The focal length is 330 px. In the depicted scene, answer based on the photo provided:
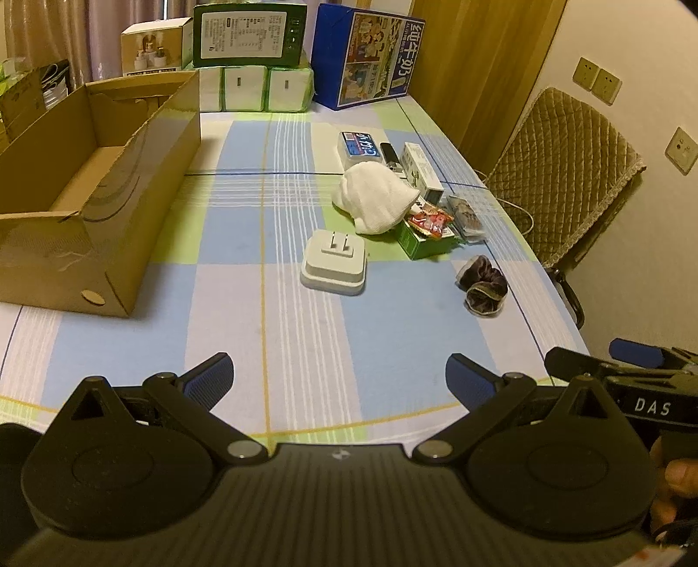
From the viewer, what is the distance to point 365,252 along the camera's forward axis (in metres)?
0.35

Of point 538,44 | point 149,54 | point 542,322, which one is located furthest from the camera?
point 538,44

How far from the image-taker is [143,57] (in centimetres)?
42.7

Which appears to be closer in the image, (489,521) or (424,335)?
(489,521)

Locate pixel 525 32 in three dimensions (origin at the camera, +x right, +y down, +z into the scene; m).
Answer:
(0.588, -0.776, 0.686)

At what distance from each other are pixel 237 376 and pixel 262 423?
0.05m

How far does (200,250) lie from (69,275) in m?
0.15

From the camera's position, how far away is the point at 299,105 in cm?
57.6

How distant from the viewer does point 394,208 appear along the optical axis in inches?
14.57

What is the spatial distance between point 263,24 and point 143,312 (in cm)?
50.3

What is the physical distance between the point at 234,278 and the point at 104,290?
134mm

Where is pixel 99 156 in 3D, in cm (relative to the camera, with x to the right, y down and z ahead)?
(-40.4, -20.2, 40.6)

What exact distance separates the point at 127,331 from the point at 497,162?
3.643 ft

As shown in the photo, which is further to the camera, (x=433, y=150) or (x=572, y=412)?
(x=433, y=150)

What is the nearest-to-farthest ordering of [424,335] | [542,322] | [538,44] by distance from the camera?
[424,335] < [542,322] < [538,44]

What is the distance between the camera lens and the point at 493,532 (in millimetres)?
36

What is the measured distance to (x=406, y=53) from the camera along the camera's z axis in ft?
2.04

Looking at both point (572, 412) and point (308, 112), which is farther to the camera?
point (308, 112)

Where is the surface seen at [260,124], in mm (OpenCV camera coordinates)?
(-147, -278, 538)

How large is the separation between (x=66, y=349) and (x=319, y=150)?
1.505 feet

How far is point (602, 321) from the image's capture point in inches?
27.97

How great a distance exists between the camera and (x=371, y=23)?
497 mm

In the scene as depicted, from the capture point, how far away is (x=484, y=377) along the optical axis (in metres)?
0.10
